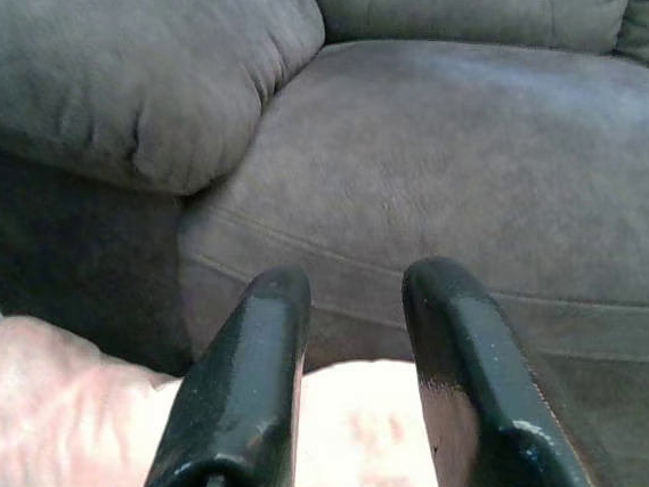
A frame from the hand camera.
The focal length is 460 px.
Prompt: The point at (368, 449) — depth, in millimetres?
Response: about 307 millimetres

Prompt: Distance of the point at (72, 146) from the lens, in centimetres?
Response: about 25.8 centimetres

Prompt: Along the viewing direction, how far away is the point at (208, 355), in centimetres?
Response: about 6.7 centimetres

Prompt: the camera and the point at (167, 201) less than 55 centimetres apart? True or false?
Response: true

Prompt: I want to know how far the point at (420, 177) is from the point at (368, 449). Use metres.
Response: about 0.191 metres

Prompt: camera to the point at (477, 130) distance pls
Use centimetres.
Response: about 36.0 centimetres

